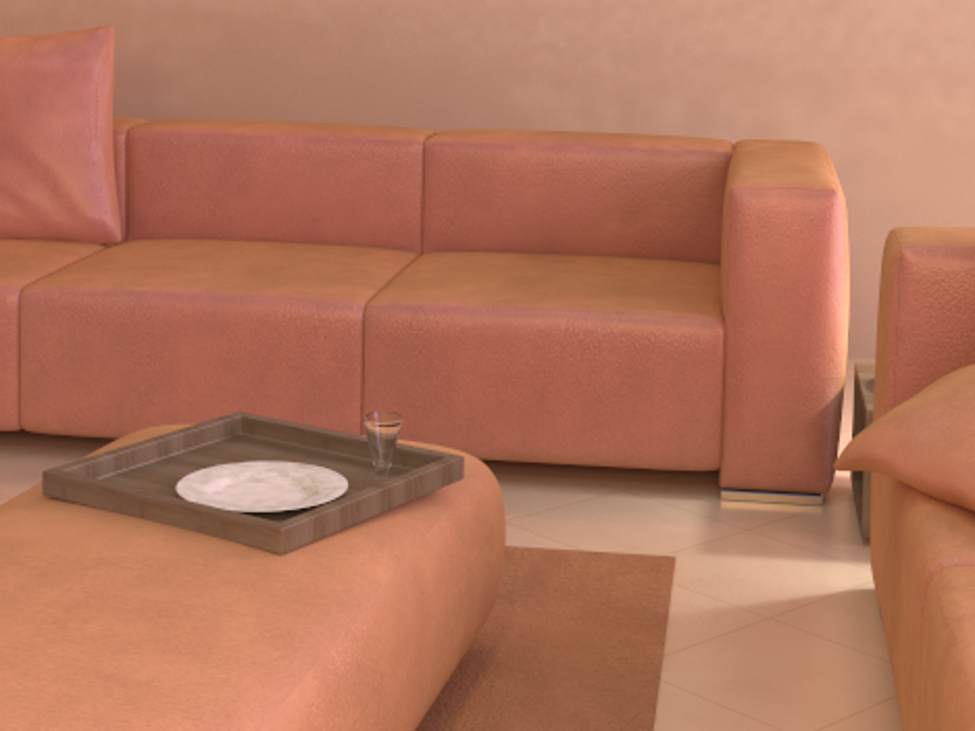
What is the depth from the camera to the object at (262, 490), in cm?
260.0
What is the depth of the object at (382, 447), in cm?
270.8
